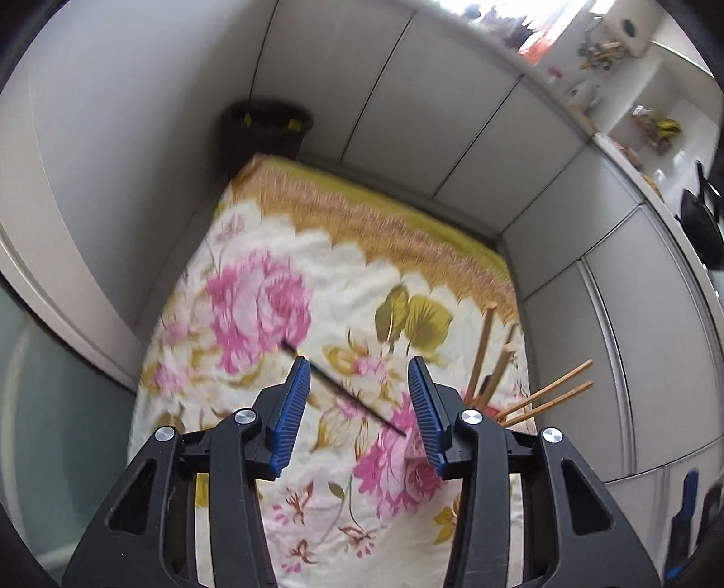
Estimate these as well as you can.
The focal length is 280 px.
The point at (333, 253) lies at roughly 432mm from the camera.
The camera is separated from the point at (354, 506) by 262mm.
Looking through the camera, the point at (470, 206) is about 1112mm away.
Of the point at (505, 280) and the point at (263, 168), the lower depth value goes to the point at (263, 168).
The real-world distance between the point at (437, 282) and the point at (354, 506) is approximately 391mm.
